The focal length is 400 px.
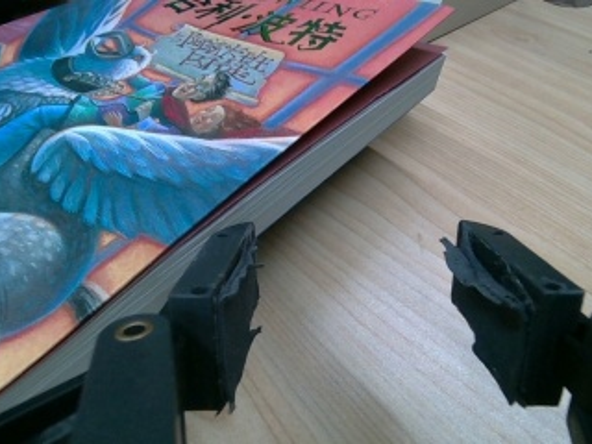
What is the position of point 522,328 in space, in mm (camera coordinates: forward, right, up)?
(67, 40, -19)

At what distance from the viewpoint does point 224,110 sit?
0.136 m

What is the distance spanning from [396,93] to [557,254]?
0.096m

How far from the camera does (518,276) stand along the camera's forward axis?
0.235 ft

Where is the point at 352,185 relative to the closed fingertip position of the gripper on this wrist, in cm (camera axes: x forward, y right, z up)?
(7.9, 1.1, 2.4)

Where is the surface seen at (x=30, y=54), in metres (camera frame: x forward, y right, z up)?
(0.177, -0.112, 0.071)

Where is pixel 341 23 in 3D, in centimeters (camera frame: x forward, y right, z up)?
(16.0, 1.8, 8.0)

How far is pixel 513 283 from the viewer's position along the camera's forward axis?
7.3 cm

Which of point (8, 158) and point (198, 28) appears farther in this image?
point (198, 28)

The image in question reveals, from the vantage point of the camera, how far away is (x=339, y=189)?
0.621 feet

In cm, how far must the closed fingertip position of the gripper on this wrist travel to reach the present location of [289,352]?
5.3

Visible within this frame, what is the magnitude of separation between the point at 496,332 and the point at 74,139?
0.139 meters

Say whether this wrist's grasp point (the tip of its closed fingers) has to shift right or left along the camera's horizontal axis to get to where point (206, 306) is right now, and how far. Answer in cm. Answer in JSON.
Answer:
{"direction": "left", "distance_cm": 3.1}

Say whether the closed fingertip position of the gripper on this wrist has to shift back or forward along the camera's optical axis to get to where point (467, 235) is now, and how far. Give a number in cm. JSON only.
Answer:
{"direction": "back", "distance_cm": 2.0}

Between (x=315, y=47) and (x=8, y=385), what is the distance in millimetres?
137

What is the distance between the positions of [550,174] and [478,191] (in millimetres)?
41

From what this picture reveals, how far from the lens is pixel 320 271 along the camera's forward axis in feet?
0.531

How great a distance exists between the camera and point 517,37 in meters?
0.276

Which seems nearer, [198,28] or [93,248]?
[93,248]

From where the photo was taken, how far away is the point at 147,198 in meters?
0.115

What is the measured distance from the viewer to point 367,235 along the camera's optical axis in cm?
17.2

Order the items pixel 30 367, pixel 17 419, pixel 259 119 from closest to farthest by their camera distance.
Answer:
1. pixel 17 419
2. pixel 30 367
3. pixel 259 119

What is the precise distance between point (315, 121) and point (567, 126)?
174 mm

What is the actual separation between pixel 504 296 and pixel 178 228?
77 millimetres

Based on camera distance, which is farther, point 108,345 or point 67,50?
point 67,50

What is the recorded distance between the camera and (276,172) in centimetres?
12.0

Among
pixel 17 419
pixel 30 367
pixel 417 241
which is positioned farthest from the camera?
pixel 417 241
